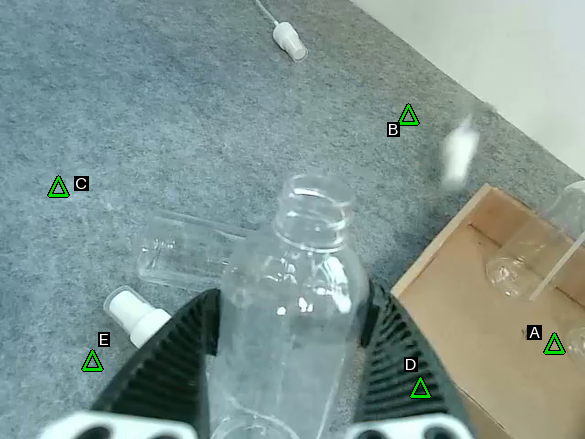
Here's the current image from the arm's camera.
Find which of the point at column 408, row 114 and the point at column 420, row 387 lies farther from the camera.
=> the point at column 408, row 114
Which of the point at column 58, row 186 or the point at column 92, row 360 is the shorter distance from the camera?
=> the point at column 92, row 360
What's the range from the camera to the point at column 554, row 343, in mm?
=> 276 millimeters
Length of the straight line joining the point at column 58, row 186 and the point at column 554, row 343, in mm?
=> 345 millimeters
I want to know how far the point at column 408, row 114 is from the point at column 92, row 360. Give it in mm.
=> 339 millimeters
